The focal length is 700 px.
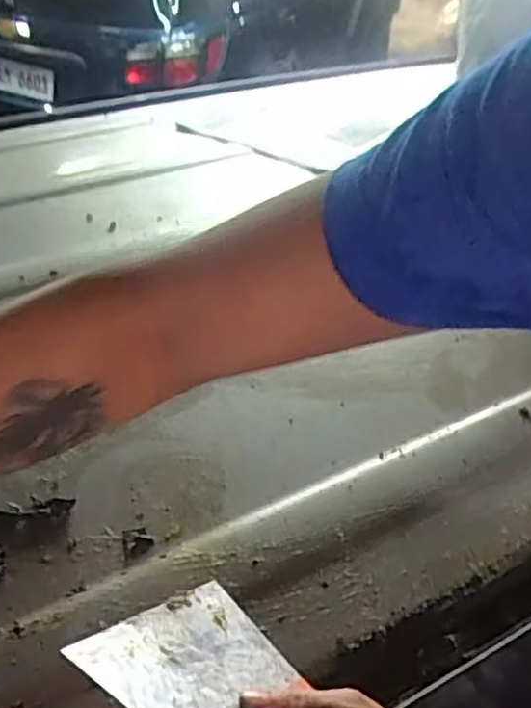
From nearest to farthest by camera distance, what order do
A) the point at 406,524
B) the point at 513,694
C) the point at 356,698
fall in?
the point at 356,698 < the point at 513,694 < the point at 406,524

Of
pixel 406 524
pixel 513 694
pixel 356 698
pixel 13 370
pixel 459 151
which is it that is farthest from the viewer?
pixel 406 524

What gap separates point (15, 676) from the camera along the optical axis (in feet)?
1.320

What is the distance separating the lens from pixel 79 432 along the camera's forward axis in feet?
1.137

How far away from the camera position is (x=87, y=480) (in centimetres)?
50.8

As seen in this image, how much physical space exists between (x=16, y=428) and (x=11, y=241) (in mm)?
468

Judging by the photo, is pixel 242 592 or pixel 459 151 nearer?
pixel 459 151

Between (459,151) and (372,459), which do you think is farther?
(372,459)

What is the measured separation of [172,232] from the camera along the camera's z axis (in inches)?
32.10

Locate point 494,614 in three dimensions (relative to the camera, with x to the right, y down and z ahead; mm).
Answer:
(160, 181, 487)

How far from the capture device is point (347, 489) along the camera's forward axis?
533 millimetres

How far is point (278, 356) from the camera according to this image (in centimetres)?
31.6

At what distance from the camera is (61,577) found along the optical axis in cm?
45.6

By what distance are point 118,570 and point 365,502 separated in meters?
0.189

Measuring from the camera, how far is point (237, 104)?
126.6 cm

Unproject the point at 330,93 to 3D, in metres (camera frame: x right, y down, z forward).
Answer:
(0.124, -0.502, 1.392)

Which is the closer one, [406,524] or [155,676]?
[155,676]

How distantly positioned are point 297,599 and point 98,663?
0.544 feet

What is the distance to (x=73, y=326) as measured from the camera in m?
0.319

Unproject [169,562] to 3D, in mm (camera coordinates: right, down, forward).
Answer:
(-65, 141, 470)

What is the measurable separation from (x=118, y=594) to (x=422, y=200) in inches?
12.84

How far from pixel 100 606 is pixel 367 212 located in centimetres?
31.3

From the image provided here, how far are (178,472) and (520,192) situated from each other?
36.4 centimetres
